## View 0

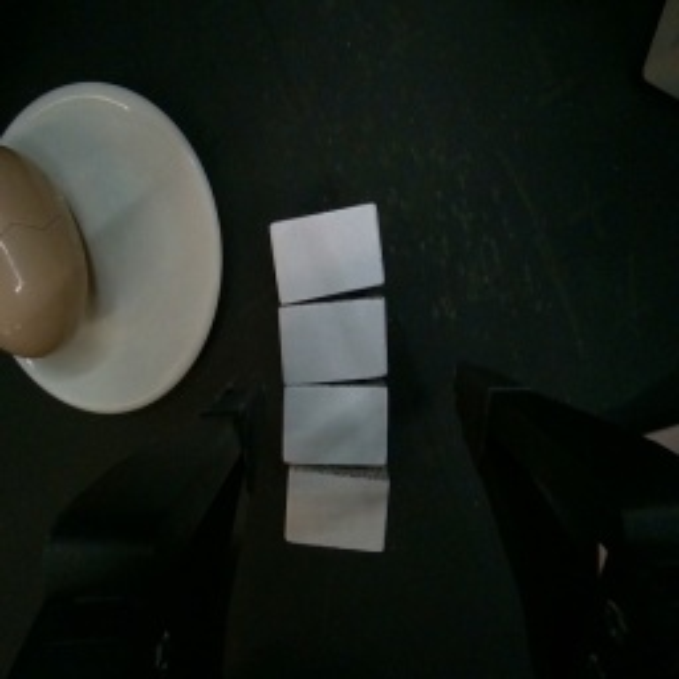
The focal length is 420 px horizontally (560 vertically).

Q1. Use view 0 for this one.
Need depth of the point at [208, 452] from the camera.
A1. 9.5 cm

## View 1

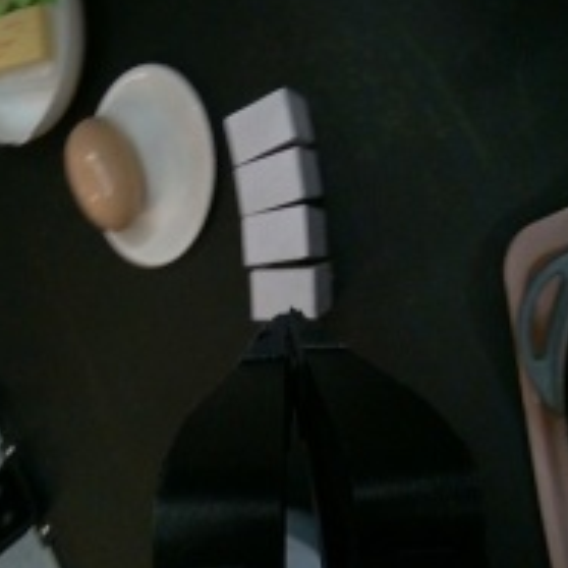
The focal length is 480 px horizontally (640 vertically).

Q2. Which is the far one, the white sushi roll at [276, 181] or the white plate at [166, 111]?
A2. the white plate

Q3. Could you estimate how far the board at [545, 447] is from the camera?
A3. 25.5 cm

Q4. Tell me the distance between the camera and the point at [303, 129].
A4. 28.4 cm

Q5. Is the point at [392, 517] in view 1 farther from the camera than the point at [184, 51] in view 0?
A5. no

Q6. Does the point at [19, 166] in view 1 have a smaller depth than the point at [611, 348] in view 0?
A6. no

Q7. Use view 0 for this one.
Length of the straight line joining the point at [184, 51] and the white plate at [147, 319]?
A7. 9.5 cm

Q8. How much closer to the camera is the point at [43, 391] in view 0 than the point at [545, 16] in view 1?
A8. 5.2 cm

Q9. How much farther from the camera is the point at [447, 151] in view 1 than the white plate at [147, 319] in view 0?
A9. 8.2 cm

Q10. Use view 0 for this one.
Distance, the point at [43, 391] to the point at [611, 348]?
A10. 27.2 cm

